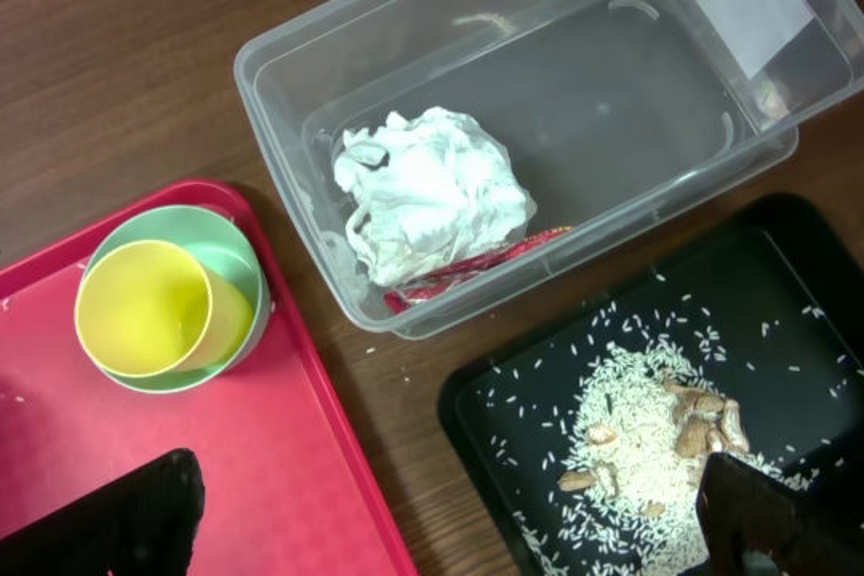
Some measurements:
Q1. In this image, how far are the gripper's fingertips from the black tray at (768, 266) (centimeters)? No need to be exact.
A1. approximately 34 cm

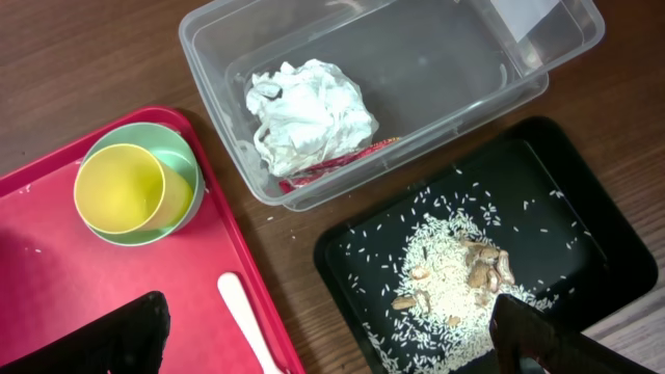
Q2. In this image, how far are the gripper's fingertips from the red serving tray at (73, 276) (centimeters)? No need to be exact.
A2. approximately 38 cm

